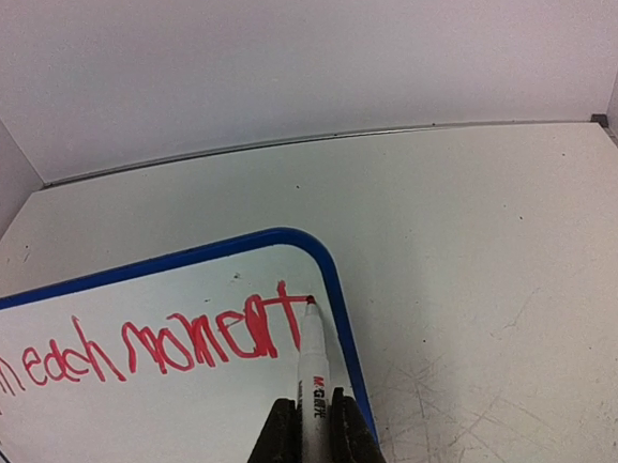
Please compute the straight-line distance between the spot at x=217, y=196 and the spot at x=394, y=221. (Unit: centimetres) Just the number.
24.2
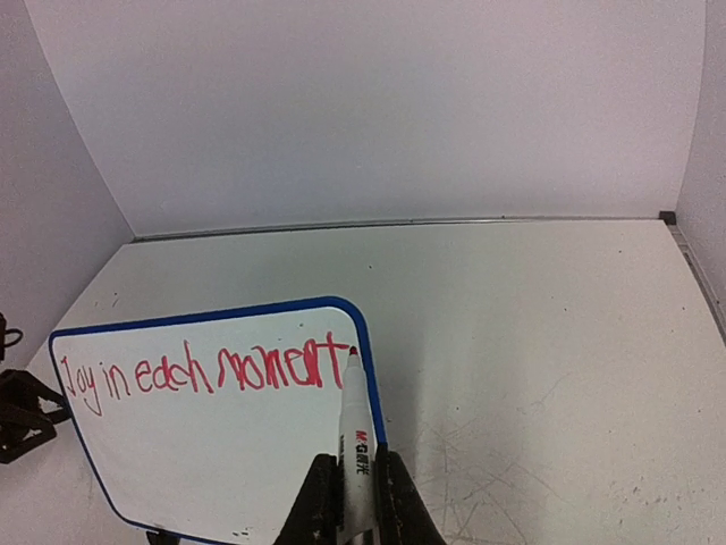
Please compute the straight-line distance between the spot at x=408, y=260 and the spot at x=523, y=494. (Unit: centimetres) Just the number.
35.1
